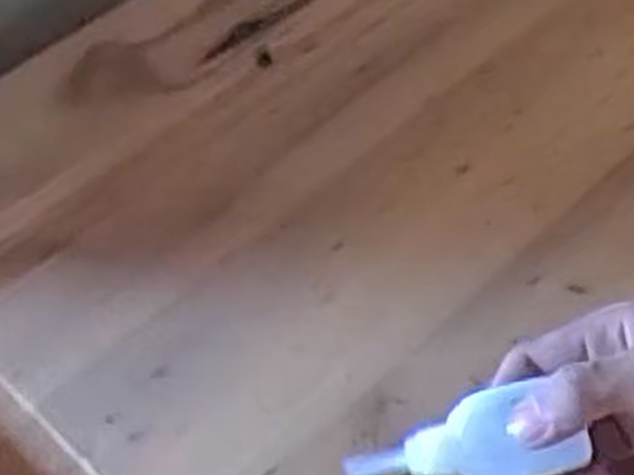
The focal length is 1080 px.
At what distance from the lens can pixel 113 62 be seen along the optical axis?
0.655m

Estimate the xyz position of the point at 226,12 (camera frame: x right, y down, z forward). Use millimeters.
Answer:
(-57, -142, 683)

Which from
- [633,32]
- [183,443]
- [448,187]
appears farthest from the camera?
[633,32]

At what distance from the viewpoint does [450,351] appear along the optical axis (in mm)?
482

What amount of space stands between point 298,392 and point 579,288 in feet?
0.454

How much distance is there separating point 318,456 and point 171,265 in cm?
13.8

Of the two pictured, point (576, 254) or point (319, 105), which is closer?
point (576, 254)

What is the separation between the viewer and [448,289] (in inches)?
19.92

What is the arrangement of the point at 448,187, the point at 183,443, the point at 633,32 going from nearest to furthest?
1. the point at 183,443
2. the point at 448,187
3. the point at 633,32

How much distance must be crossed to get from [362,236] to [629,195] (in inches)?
5.32

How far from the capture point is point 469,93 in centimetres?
59.7

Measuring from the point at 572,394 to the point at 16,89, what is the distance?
1.356 ft

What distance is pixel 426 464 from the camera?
378 millimetres

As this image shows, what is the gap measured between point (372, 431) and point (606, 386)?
0.426 feet

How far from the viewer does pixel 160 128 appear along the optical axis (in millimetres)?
599

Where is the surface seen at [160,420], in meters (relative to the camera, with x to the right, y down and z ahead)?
(-0.068, 0.080, 0.474)

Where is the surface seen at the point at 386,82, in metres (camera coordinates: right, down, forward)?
(0.040, -0.087, 0.606)

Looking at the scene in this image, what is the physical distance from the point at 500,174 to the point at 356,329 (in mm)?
121

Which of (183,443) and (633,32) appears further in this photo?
(633,32)

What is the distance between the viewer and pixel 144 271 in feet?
1.775

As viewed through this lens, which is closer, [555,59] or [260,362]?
[260,362]

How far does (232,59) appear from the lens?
625 millimetres

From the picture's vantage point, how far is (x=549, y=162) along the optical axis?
0.554 m
